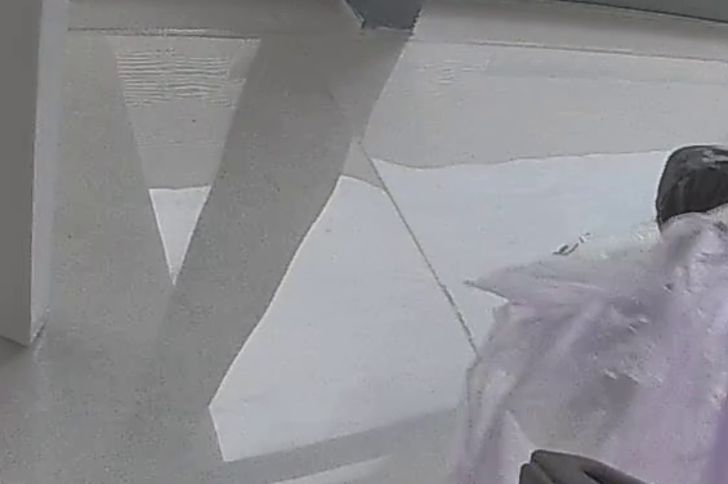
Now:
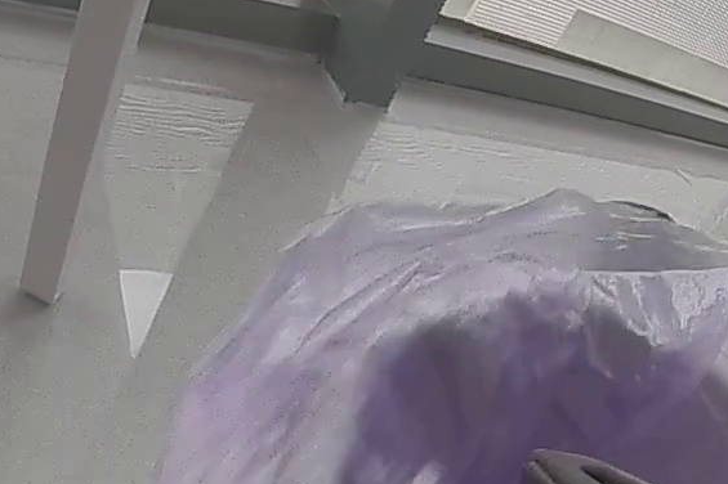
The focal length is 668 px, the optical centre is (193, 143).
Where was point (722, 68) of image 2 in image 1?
out of view
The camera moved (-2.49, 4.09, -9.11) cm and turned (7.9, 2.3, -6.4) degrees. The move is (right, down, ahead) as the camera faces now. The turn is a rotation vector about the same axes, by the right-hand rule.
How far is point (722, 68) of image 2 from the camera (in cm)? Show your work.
In image 1: out of view, so can't triangulate
Depth ≈ 105.4 cm
